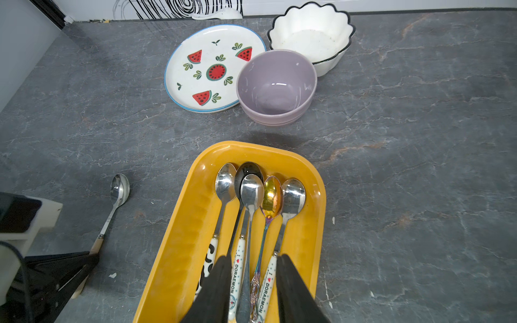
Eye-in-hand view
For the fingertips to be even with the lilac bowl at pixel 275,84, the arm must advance 0.26 m.
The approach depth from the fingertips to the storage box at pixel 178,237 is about 0.10 m.
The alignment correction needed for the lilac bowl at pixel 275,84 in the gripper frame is 0.03 m right and 0.06 m up.
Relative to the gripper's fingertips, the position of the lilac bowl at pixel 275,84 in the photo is higher.
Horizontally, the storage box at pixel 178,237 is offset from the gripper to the left.
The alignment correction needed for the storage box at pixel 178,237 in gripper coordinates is 0.09 m left and 0.09 m down.
